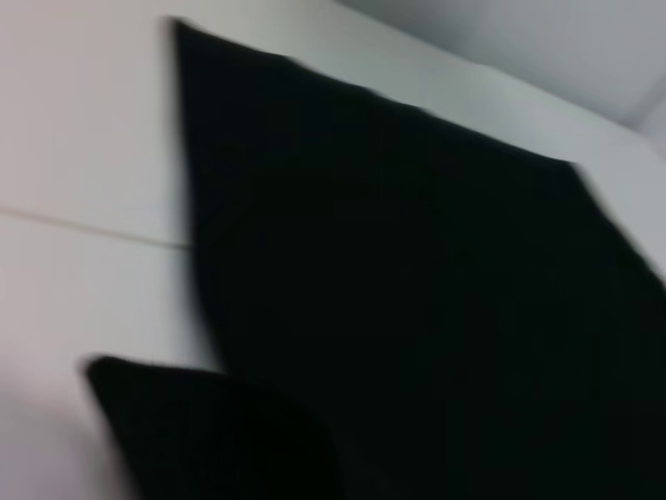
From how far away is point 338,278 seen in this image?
0.390m

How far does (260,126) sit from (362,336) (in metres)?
0.206

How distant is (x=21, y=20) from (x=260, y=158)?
0.190 meters

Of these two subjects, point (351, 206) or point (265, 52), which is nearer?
point (351, 206)

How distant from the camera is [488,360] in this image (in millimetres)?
402

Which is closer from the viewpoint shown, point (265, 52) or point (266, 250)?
point (266, 250)

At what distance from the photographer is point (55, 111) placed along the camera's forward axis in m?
0.386

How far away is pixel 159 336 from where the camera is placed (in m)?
0.297

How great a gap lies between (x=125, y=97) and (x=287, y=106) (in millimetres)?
146

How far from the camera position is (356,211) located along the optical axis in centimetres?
46.0

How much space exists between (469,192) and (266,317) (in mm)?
310

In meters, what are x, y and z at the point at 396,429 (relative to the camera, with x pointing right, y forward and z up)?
(0.036, 0.319, -0.088)

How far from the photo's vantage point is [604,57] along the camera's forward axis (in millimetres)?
1044

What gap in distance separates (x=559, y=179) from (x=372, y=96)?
25.0 cm

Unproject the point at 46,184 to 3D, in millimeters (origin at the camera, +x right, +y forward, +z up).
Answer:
(-147, 336, 36)

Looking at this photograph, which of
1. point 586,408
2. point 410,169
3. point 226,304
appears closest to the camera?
point 226,304

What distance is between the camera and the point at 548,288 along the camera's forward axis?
518 millimetres

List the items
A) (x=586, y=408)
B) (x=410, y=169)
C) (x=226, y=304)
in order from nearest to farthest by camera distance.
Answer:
1. (x=226, y=304)
2. (x=586, y=408)
3. (x=410, y=169)

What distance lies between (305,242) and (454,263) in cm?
13.2

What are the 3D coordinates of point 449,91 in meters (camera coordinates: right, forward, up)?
(0.153, 0.791, 0.202)

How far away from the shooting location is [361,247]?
42.9 cm

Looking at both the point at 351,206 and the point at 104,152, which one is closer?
the point at 104,152

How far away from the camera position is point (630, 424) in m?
0.425
